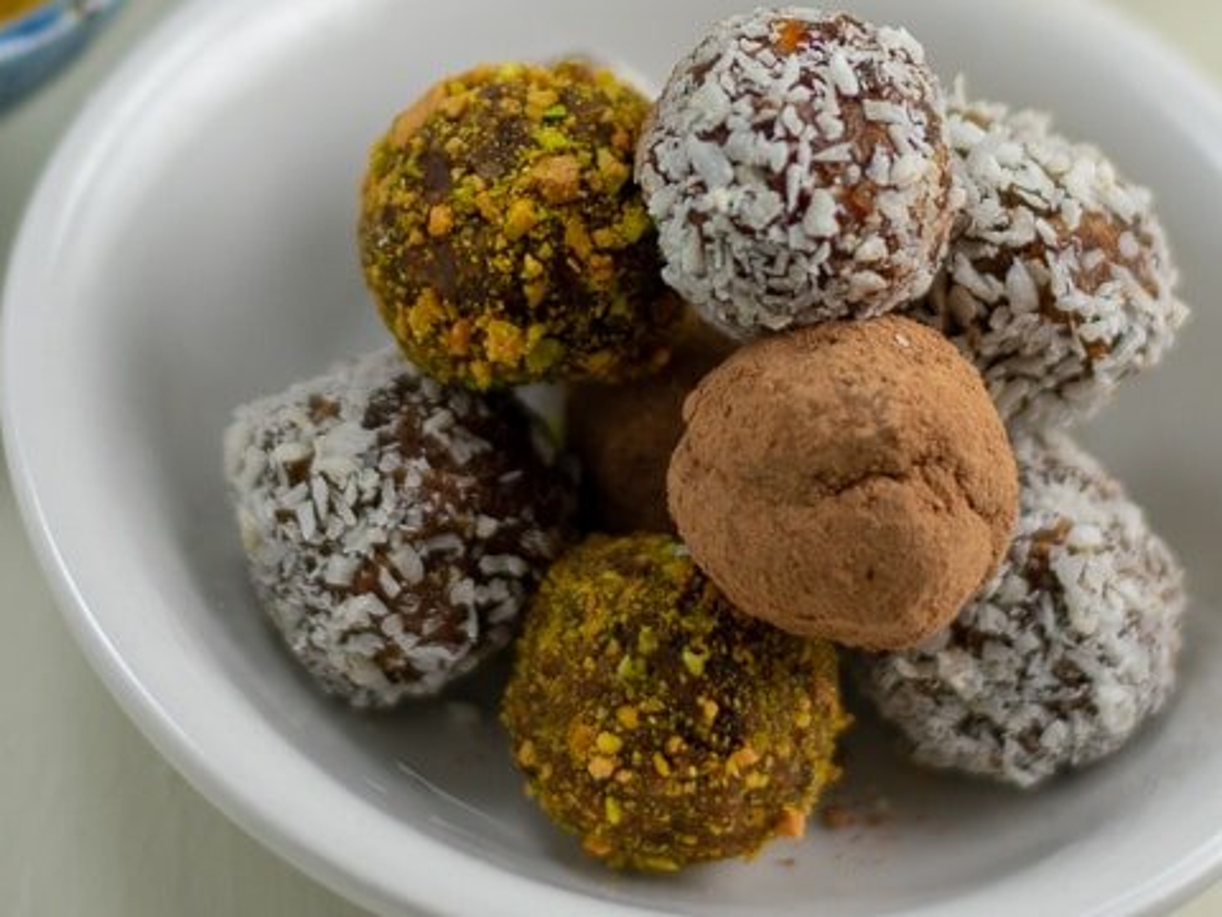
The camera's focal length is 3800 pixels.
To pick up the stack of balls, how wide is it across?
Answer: 0.08 m
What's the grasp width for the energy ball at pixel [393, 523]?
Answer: 0.03 m
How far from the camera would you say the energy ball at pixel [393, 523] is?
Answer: 0.33 m
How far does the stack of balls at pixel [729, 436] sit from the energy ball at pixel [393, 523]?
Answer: 0.03 m
